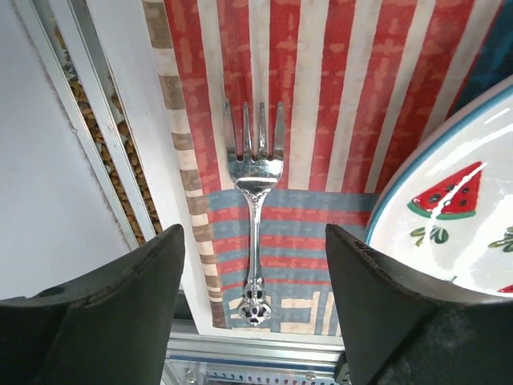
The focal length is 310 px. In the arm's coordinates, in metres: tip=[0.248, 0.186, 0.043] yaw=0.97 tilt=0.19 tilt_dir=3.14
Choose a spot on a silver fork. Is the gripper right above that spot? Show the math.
Silver fork: at (255, 172)
Where the gripper would land: (258, 201)
Offset right in the picture ≈ -0.001 m
Offset up in the picture ≈ 0.020 m
Picture right, in the arm's axes = (cos(yaw), sin(yaw)) = (cos(0.97), sin(0.97)) = (0.565, 0.825)
Picture up, in the arm's axes = (-sin(yaw), cos(yaw)) = (-0.825, 0.565)
Move = offset right × picture right + offset up × picture up = -0.001 × (0.565, 0.825) + 0.020 × (-0.825, 0.565) = (-0.017, 0.010) m
Goal = tip + move = (0.248, 0.186) + (-0.017, 0.010) = (0.231, 0.196) m
Length of the move = √((-0.017)² + 0.010²) = 0.01972 m
Lined up (within 0.02 m)? 0.01972 < 0.02, so yes
